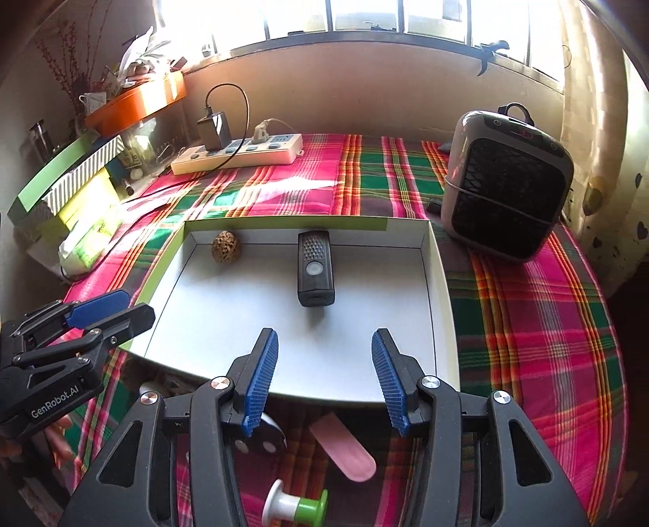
Operator: I'm about to grab the black remote at <316, 291>. How wide is it, in cm?
Robot: 2.5
Operator: Can you tell how far the black remote at <316, 291> is from the camera, in cm?
Robot: 17.6
Operator: What is the Euclidean distance between the black remote at <316, 291> and the walnut at <226, 247>, in cm?
Robot: 9.7
